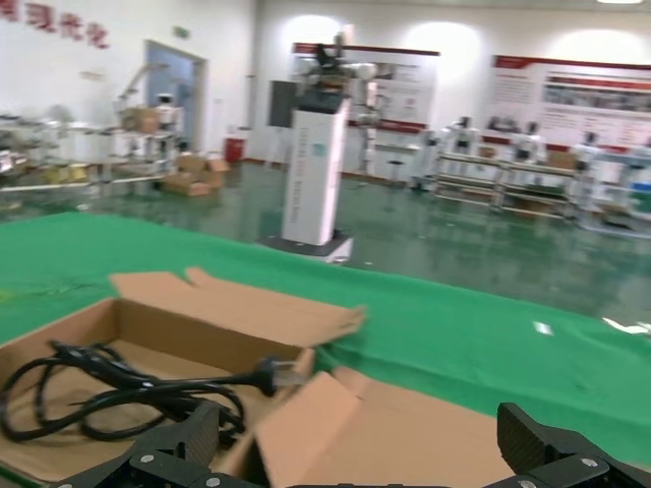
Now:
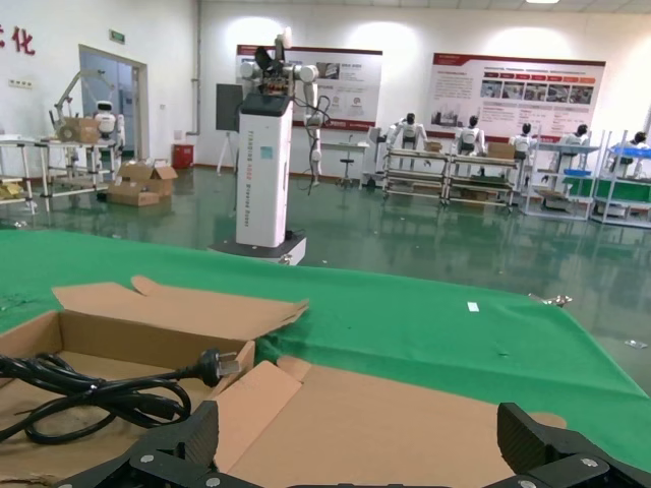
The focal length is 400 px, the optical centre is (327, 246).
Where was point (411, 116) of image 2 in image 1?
[466, 120]
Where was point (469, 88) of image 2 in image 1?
[530, 93]
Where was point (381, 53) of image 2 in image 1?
[439, 54]
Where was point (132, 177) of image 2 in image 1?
[187, 168]
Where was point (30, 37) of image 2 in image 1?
[102, 32]
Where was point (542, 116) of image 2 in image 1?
[609, 125]
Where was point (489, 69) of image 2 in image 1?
[554, 73]
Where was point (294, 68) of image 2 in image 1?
[351, 66]
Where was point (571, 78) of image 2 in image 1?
[645, 85]
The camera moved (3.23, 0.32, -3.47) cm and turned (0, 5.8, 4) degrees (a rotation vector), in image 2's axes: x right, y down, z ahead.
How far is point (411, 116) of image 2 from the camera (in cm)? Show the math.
Same point in image 1: (466, 120)
Lens distortion: small
With the camera's turn undone = (466, 120) rotated by (0, -5.8, -4) degrees = (413, 116)
Shift in x = 413 − 411 = 2 px, too small to triangulate
Depth ≈ 609.8 cm
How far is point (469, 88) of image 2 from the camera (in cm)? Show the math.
Same point in image 1: (530, 93)
Lens distortion: small
With the camera's turn undone = (530, 93) rotated by (0, -5.8, -4) degrees = (471, 88)
Shift in x = 471 − 469 = 2 px, too small to triangulate
Depth ≈ 610.9 cm
